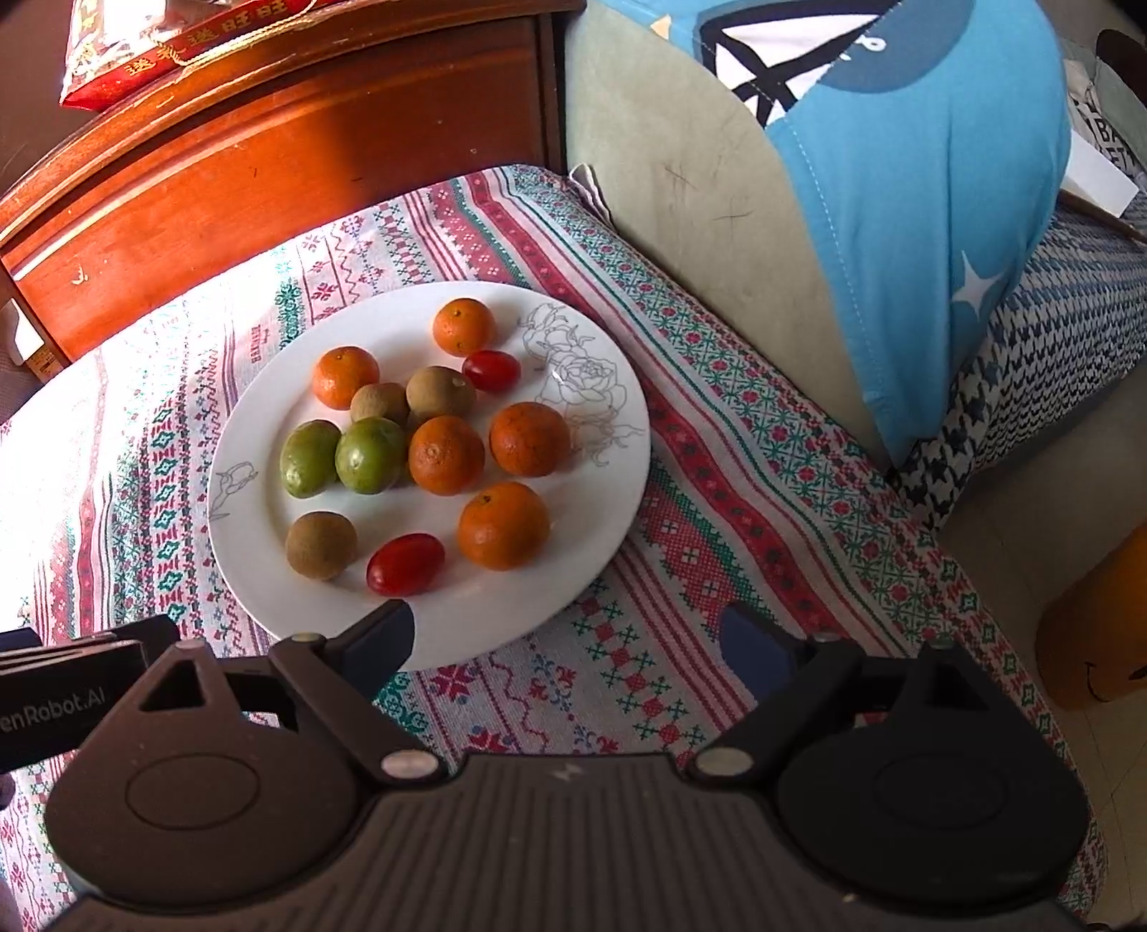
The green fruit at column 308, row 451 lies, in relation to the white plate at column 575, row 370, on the left side of it in the image.
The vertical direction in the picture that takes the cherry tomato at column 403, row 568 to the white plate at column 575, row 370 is up.
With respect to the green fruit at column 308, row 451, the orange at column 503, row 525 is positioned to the right in the frame.
